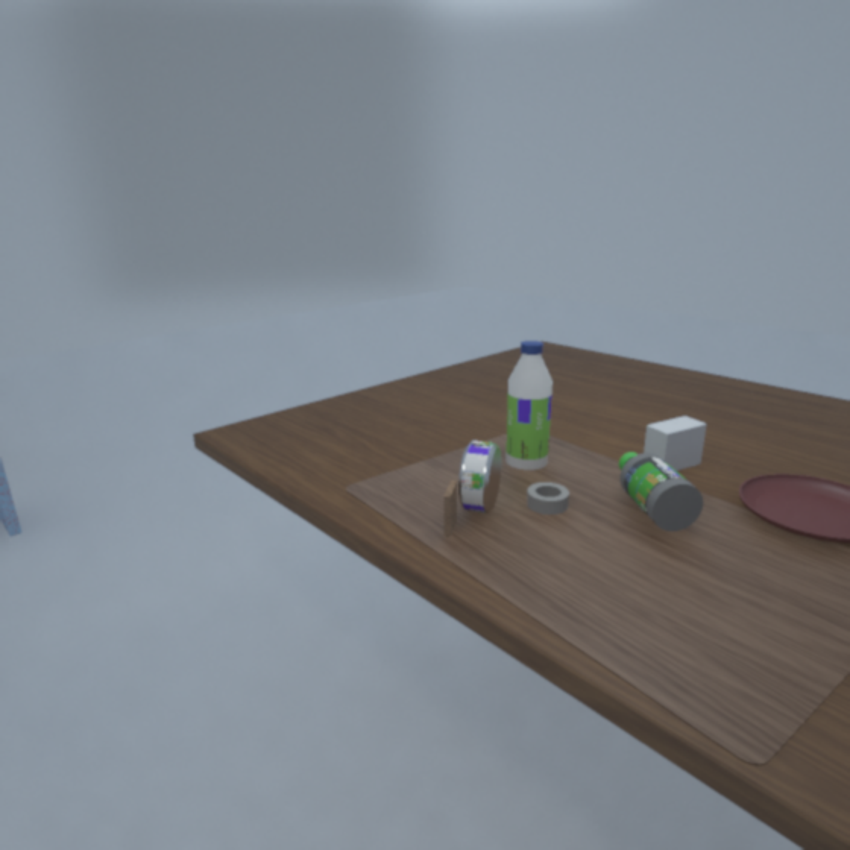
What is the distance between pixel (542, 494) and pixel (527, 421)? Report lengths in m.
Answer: 0.11 m
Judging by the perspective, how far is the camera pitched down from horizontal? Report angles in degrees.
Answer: 21°
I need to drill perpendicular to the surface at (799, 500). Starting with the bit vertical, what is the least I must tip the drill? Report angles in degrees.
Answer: 0°
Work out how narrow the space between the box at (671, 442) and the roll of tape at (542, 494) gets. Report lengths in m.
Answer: 0.17 m
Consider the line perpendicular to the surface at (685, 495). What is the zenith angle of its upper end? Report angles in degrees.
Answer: 90°
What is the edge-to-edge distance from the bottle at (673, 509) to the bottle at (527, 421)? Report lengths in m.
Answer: 0.10 m
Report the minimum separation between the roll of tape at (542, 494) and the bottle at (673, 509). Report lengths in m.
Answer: 0.07 m
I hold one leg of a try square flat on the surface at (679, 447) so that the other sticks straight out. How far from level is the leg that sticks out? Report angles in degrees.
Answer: 0°
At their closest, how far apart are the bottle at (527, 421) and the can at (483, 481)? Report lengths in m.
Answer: 0.09 m
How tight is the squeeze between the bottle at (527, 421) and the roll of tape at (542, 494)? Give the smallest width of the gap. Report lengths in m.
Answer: 0.08 m
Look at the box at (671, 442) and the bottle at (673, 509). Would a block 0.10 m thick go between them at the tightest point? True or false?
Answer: False
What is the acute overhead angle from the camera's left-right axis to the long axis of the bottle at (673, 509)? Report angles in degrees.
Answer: 83°
